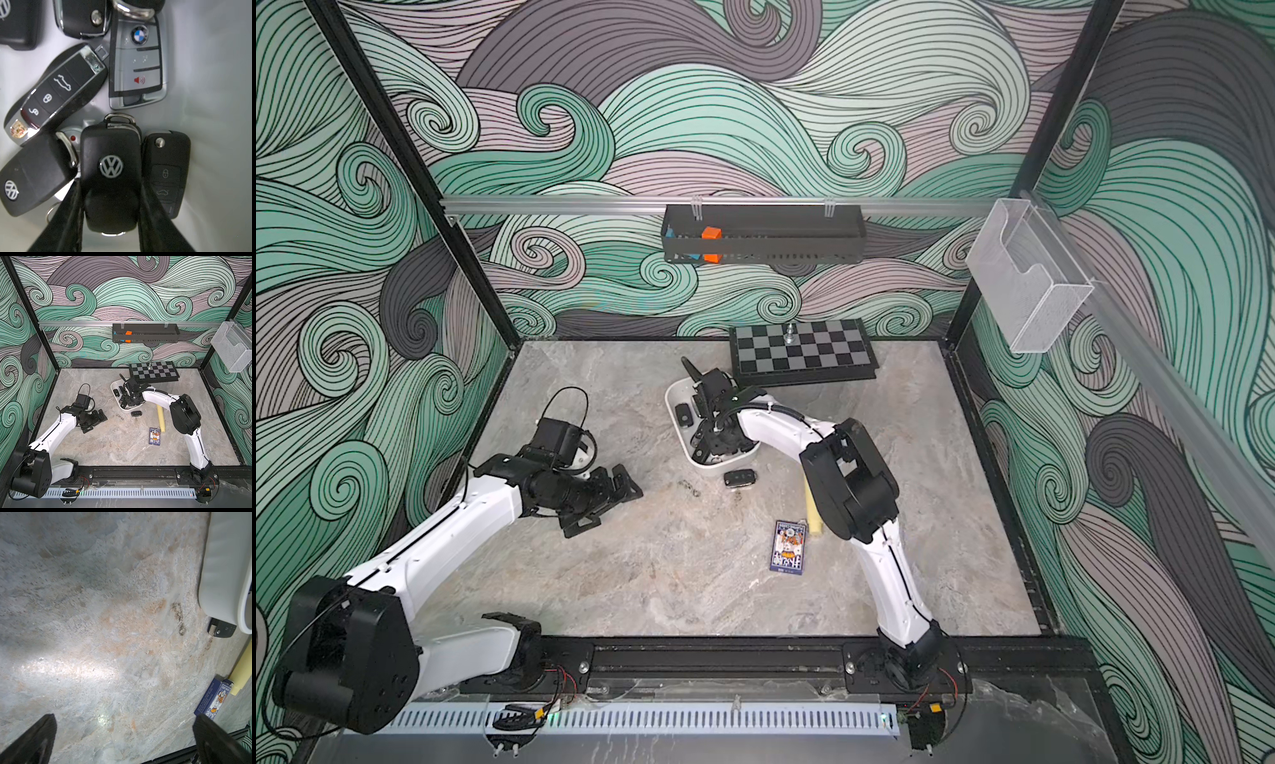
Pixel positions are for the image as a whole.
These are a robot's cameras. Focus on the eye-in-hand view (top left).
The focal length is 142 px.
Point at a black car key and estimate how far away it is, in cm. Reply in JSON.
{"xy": [110, 172], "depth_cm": 8.3}
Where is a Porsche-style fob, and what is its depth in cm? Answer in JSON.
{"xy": [56, 94], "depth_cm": 9.2}
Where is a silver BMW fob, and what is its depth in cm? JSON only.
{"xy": [138, 63], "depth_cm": 9.8}
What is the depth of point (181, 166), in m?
0.102
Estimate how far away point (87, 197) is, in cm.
8.0
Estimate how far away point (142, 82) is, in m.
0.100
